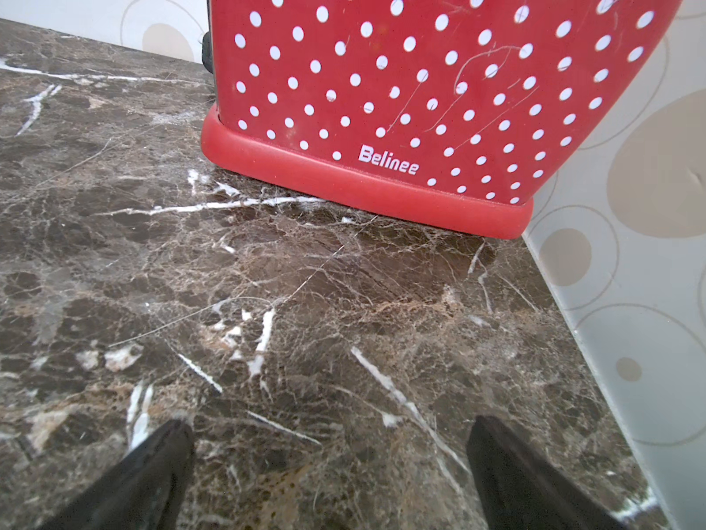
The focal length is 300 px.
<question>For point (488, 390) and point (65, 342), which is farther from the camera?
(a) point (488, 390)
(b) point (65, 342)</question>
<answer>a</answer>
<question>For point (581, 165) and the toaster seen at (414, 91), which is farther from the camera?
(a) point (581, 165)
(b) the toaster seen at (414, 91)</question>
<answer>a</answer>
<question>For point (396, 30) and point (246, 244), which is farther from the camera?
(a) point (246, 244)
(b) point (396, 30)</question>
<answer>a</answer>
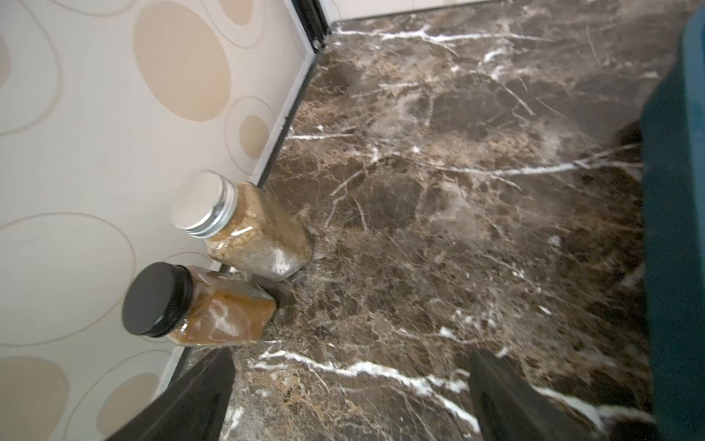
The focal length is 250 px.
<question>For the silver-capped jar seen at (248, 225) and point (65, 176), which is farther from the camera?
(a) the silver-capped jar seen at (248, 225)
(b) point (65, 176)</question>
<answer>b</answer>
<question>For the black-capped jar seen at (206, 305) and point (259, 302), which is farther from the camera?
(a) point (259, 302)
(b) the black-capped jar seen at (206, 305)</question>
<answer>a</answer>
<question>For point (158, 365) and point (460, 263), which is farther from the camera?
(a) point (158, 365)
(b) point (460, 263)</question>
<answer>a</answer>
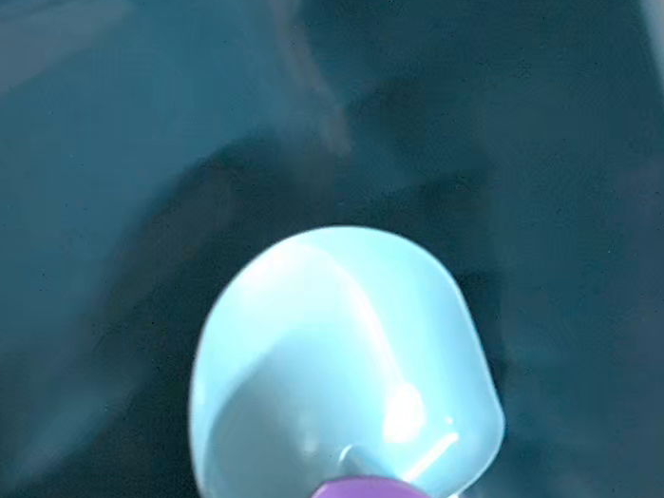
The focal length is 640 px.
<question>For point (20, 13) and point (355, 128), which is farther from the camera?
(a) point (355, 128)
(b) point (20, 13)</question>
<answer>a</answer>
